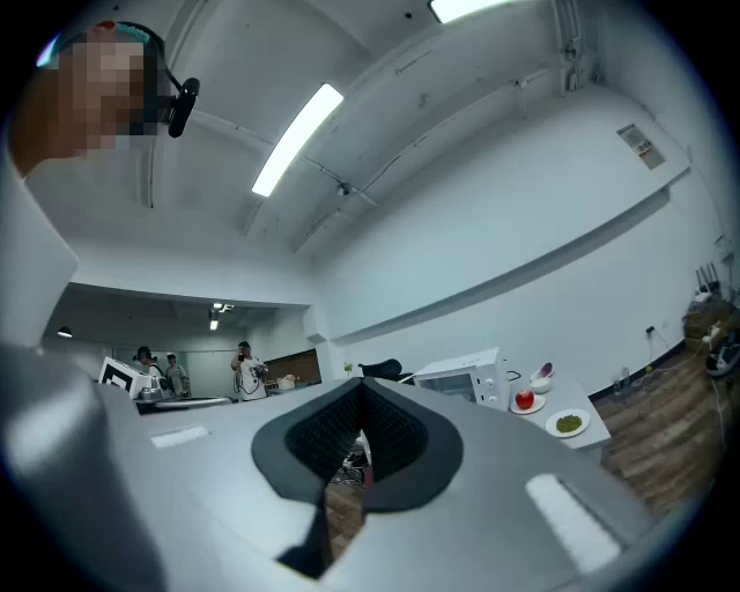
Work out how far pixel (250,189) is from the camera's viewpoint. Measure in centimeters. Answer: The camera is 185.2 centimeters from pixel (250,189).
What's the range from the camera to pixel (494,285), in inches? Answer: 59.8 inches from the camera.
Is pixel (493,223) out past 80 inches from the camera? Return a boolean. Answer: False
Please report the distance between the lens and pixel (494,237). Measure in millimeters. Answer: Approximately 1414 millimeters.
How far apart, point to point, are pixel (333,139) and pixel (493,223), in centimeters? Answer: Around 190.3 centimeters, point to point.
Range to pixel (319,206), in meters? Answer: 2.434 meters or so.
